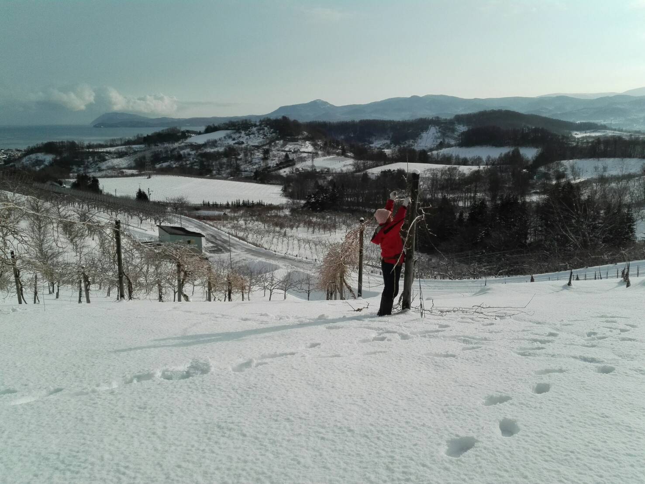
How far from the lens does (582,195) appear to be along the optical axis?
46.2 m

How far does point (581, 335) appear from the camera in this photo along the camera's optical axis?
12.8 feet

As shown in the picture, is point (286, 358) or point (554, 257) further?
point (554, 257)

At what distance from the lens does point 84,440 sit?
2.06m

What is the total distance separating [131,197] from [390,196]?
261 ft

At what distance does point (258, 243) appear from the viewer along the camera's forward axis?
43.0 meters

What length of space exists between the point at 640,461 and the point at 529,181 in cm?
8706

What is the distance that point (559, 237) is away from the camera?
38.0 meters

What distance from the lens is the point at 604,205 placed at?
40625mm

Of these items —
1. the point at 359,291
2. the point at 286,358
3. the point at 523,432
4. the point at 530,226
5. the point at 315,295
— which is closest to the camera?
the point at 523,432

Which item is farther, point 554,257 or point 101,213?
point 101,213

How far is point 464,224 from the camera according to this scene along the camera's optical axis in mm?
49031

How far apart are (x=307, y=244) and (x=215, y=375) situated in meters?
40.6

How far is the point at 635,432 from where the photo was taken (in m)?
1.95

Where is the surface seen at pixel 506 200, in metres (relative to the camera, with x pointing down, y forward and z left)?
(-5.44, 46.62, -24.06)

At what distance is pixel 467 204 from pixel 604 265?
48.6 metres

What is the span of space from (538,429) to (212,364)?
2461 millimetres

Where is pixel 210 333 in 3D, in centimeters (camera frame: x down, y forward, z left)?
(114, 449, 141)

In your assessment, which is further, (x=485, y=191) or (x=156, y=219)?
(x=485, y=191)

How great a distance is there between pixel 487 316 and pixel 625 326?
5.06 ft

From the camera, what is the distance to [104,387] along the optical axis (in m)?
2.75

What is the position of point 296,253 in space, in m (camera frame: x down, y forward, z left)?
(1.24, 39.91, 2.88)

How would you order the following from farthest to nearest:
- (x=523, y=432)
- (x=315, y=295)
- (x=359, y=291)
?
(x=315, y=295) → (x=359, y=291) → (x=523, y=432)
